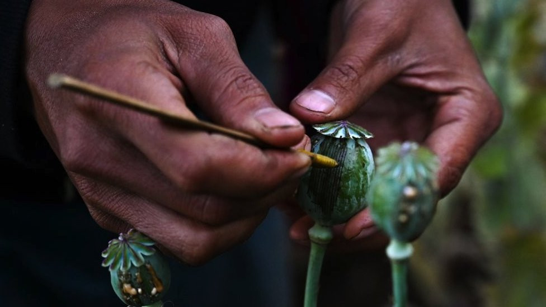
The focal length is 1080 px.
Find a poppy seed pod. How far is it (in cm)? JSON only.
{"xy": [339, 179], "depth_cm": 37.7}
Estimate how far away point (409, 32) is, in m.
0.49
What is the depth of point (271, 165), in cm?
35.2
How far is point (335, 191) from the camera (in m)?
0.38
